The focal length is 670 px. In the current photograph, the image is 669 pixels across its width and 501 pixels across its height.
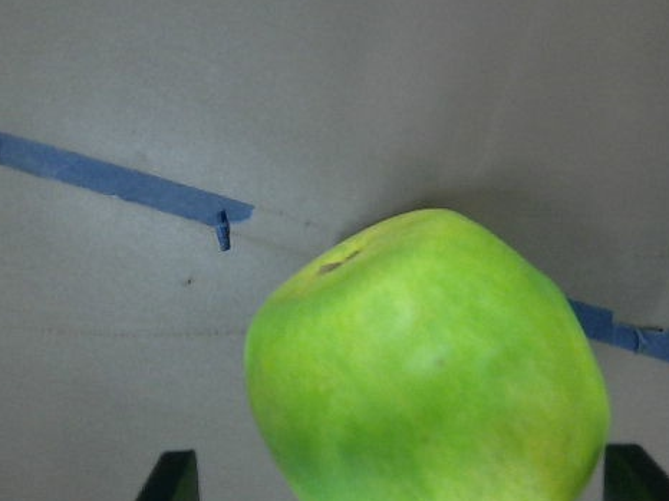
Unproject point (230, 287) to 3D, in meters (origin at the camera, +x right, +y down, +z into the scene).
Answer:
(-0.032, 0.011, 0.206)

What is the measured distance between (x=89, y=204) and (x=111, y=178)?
1.1cm

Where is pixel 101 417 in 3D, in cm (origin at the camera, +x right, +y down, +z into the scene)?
(-7.7, 5.5, 22.4)

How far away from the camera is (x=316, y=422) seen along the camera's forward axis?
134 millimetres

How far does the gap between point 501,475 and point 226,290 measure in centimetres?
10.6

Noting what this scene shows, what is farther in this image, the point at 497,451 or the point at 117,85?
the point at 117,85

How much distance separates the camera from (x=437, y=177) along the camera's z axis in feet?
0.62

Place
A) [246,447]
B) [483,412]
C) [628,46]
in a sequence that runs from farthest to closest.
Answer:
[246,447]
[628,46]
[483,412]

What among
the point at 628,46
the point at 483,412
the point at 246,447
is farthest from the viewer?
the point at 246,447

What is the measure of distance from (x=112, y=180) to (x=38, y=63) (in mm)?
40

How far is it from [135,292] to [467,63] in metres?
0.12

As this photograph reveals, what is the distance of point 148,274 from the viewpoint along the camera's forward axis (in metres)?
0.21

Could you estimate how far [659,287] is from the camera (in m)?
0.19

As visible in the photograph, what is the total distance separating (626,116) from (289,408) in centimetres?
11.9

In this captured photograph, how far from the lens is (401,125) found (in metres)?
0.19

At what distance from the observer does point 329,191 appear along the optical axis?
19.4 centimetres

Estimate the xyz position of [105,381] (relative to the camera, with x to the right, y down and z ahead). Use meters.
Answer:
(-0.074, 0.042, 0.220)

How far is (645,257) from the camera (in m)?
0.19

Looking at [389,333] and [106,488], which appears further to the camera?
[106,488]

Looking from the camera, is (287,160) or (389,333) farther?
(287,160)

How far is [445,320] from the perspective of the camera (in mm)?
130

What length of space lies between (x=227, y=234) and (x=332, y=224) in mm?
32

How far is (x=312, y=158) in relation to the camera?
0.19 meters
